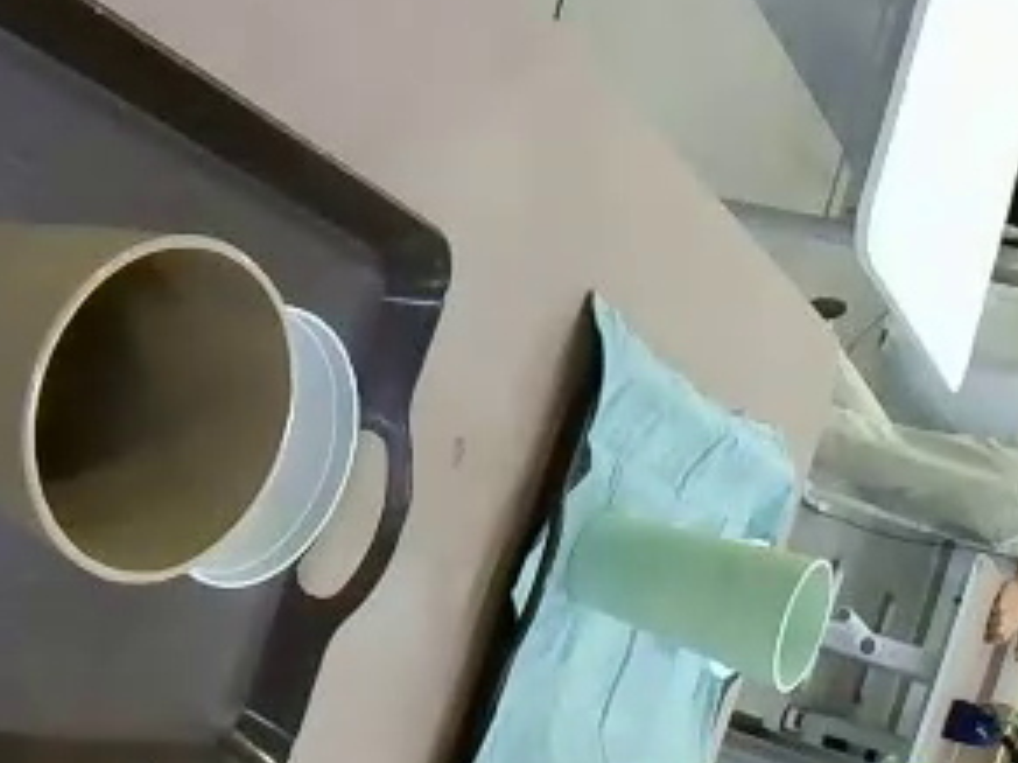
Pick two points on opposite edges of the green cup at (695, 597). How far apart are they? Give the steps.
Real size ≈ 6.9 cm
Opposite edges: (682, 640), (716, 537)
Size in the image = sqrt((716 - 682)^2 + (640 - 537)^2) = 108 px
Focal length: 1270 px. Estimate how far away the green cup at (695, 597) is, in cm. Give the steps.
Depth = focal length * real size / size in the image = 1270 * 6.9 / 108 = 81.1 cm
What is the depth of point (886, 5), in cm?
342.7
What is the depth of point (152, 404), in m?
0.360
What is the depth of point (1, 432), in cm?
26.9
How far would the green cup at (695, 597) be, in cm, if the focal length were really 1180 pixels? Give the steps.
Depth = focal length * real size / size in the image = 1180 * 6.9 / 108 = 75.4 cm
